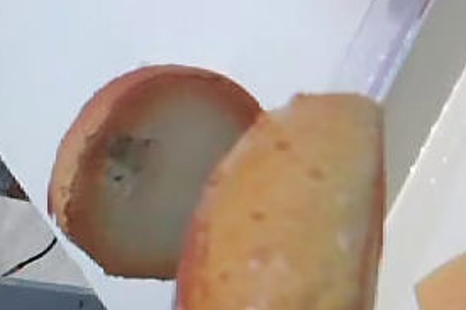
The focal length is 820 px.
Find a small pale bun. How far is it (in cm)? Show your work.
Location: (141, 148)
Opposite edges: (92, 257), (191, 68)
Span in pixels = sqrt((191 - 92)**2 + (257 - 68)**2) = 213 px
Actual span ~ 8.7 cm
Depth = focal length * actual span / span in pixels = 820 * 8.7 / 213 = 33.5 cm
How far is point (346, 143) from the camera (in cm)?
11.1
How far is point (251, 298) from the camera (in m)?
0.096
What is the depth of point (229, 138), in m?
0.350
